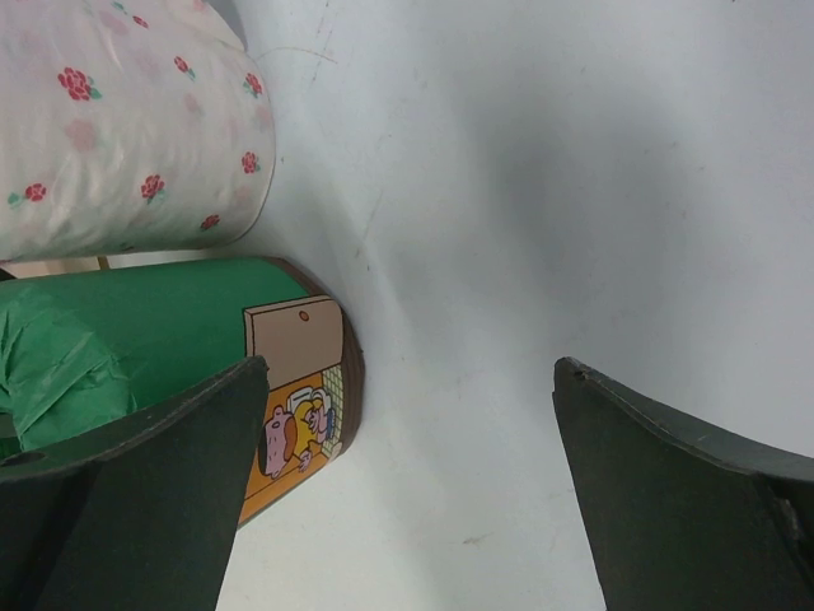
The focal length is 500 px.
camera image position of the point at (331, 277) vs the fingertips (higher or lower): Higher.
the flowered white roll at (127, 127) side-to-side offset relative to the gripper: Left 9.3 cm.
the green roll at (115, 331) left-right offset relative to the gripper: Left 8.1 cm.
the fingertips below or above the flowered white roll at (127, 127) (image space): Below.
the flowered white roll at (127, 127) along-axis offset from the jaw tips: 6.8 cm.
